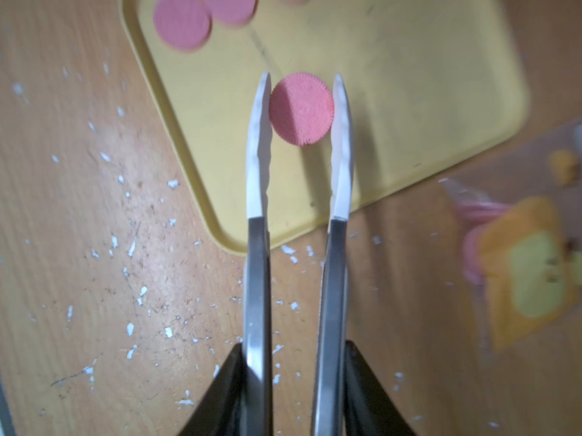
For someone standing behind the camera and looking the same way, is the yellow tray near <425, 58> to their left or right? right
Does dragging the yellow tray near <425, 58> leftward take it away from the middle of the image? no
